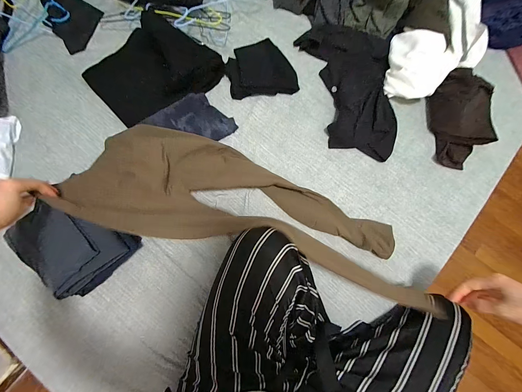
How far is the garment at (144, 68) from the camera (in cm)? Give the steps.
Edges: (206, 45), (126, 127)
Actual size ≈ 29.7 cm
Apparent size = sqrt((206 - 126)^2 + (127 - 45)^2) = 115 px
Focal length ≈ 240 px
Depth = focal length * actual size / apparent size = 240 * 29.7 / 115 = 62.0 cm
